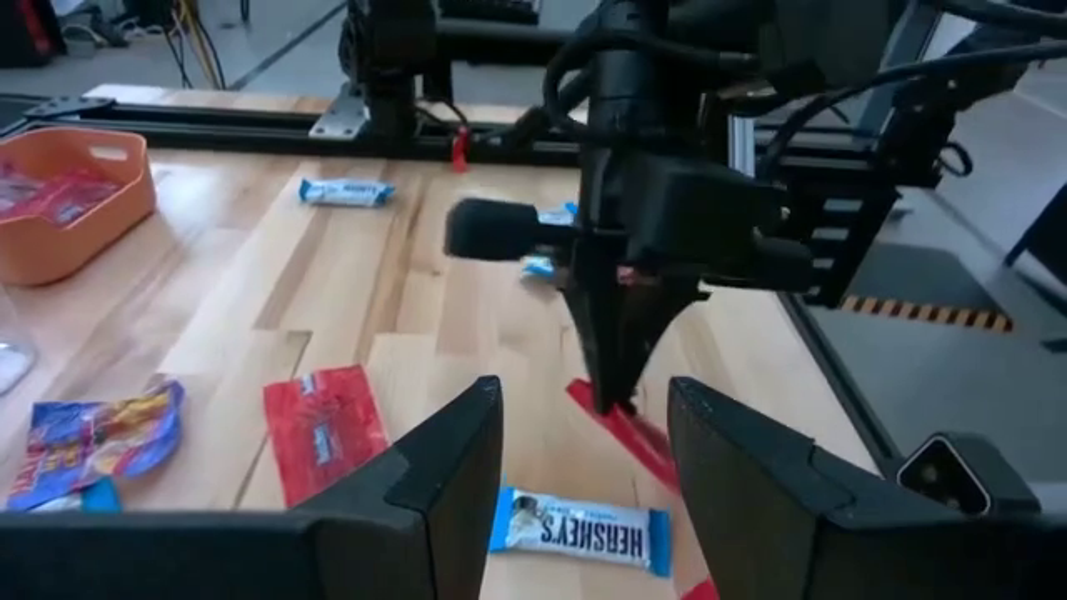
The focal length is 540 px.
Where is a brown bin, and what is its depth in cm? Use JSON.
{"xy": [45, 249], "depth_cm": 38.1}
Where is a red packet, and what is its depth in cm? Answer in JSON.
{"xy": [327, 432], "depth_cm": 31.0}
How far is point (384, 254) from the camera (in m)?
0.459
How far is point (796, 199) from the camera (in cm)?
63.6
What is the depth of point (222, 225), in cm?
47.4
